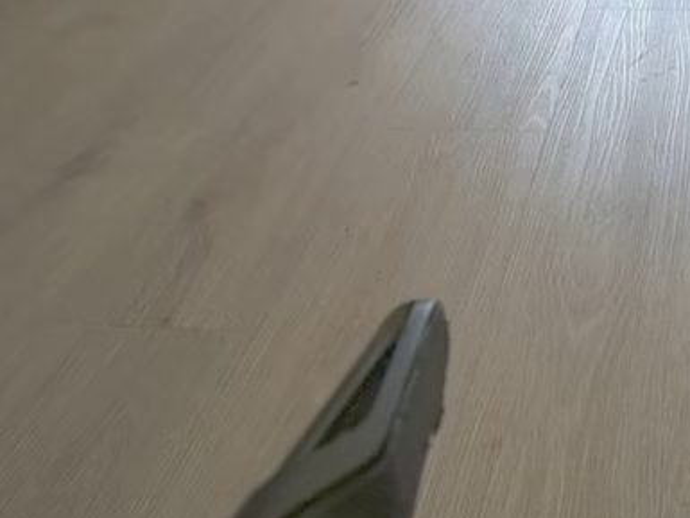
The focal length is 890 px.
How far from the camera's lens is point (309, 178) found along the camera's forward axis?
3.034 feet

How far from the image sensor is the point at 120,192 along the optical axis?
38.60 inches

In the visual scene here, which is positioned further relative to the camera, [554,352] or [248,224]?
[248,224]

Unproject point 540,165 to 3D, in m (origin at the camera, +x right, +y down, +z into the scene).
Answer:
(0.186, -0.089, 0.860)

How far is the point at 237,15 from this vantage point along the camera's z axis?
1.281m

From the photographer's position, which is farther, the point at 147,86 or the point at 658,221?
the point at 147,86

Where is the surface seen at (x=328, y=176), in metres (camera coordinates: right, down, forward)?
(-0.014, -0.081, 0.923)

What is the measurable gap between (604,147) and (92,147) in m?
0.553

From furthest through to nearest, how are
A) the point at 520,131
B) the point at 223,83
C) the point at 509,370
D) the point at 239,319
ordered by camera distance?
1. the point at 223,83
2. the point at 520,131
3. the point at 239,319
4. the point at 509,370

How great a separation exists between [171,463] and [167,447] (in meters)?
0.015

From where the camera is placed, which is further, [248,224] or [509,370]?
[248,224]

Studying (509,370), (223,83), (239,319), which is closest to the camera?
(509,370)

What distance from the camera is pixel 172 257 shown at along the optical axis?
2.871ft

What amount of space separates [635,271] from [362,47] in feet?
1.792

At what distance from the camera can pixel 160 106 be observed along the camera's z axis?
3.627ft

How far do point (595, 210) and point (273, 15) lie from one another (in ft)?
2.098

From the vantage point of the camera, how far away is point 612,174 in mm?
820

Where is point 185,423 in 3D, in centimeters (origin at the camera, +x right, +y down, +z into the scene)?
(-10.7, 11.7, 71.1)

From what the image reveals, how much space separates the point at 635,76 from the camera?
0.950 meters

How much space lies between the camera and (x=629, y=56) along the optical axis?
0.993 m

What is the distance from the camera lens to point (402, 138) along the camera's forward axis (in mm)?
950

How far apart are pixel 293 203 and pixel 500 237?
21.5 centimetres

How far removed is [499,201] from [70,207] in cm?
42.2
